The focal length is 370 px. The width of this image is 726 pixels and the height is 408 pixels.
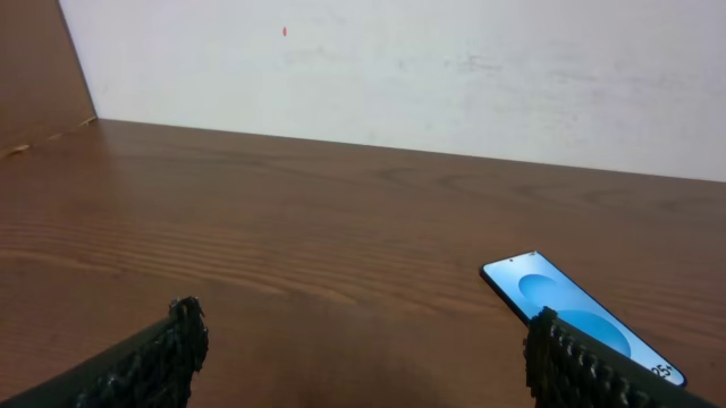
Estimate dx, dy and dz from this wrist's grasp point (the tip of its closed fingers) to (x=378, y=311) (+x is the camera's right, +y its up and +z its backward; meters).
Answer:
(0.011, -0.056, -0.216)

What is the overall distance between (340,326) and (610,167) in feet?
1.763

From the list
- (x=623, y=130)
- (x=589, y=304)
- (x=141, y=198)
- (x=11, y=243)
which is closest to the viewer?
(x=589, y=304)

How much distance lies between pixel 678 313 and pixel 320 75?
524mm

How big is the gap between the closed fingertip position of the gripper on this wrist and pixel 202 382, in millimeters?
206

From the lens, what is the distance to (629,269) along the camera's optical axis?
376 millimetres

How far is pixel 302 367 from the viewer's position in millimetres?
261

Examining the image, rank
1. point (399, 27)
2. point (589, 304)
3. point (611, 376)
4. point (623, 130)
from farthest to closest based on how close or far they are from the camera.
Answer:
point (623, 130), point (399, 27), point (589, 304), point (611, 376)

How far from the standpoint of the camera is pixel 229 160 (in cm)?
54.1

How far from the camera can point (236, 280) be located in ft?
1.089

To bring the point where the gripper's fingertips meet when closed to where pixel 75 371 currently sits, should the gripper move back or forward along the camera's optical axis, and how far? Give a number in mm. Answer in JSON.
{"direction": "back", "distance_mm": 35}

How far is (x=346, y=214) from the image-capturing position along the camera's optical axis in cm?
43.5

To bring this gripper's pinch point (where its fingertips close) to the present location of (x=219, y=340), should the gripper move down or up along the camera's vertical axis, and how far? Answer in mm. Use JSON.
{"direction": "down", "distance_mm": 69}

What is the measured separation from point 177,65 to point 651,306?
2.297 feet

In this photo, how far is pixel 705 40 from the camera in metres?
0.495

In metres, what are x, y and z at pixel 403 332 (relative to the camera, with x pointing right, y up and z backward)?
(0.030, -0.102, -0.293)

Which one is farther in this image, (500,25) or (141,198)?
(500,25)

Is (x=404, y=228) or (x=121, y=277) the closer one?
(x=121, y=277)

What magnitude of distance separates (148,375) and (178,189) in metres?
0.438

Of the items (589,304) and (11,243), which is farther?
(11,243)

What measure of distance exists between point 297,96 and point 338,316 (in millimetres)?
407

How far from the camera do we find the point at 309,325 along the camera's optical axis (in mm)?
293

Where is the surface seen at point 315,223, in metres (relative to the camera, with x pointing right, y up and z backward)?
(-0.056, -0.022, -0.416)

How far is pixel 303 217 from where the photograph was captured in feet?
1.396

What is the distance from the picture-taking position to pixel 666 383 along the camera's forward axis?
0.068 metres

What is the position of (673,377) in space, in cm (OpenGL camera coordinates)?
(22.6, -12.7, -26.8)

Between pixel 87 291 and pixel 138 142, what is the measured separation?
34.3 centimetres
